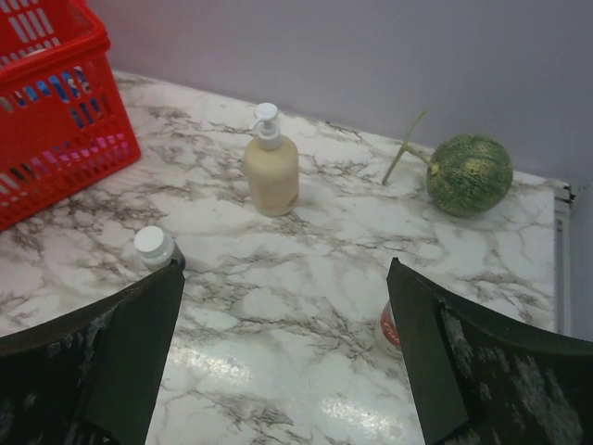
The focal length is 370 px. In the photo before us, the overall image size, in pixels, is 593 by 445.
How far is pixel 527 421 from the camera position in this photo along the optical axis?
2.49 inches

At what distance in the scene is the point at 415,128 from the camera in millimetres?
647

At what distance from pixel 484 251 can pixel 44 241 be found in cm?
68.4

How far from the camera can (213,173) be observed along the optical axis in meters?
0.634

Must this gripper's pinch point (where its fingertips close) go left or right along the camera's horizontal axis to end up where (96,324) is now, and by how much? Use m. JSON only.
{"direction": "left", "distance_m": 0.043}

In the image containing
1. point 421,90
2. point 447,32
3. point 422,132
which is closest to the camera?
point 447,32

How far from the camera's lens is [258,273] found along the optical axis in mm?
538

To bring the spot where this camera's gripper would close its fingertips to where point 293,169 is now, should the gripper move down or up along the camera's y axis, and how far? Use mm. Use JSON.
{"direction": "up", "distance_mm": 96}

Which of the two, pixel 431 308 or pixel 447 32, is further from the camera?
pixel 447 32

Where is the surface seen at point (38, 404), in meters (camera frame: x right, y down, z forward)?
(-0.048, 0.033, 0.067)

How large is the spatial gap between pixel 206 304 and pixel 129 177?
28.2 centimetres

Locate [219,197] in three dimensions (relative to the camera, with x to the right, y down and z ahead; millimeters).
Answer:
(-133, -44, 608)

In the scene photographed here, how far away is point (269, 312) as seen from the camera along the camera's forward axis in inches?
19.94

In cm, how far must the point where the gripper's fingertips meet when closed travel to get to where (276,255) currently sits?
40.5

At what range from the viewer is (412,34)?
513mm

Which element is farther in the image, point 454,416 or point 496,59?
point 496,59

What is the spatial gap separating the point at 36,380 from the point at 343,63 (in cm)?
61.3

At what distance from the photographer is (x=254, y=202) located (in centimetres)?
58.1

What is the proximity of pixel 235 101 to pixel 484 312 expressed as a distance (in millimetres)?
715

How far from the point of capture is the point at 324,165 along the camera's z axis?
0.643m

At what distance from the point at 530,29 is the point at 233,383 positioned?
0.586 meters

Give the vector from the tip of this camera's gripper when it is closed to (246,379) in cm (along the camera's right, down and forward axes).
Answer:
(-6.1, 17.8, 31.2)

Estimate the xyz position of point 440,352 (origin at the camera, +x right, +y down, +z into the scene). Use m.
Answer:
(0.037, 0.034, 0.096)

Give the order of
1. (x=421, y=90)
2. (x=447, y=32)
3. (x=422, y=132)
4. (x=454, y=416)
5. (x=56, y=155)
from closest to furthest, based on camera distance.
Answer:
1. (x=454, y=416)
2. (x=447, y=32)
3. (x=56, y=155)
4. (x=421, y=90)
5. (x=422, y=132)

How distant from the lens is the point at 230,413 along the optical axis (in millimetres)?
442

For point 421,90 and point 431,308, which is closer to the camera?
point 431,308
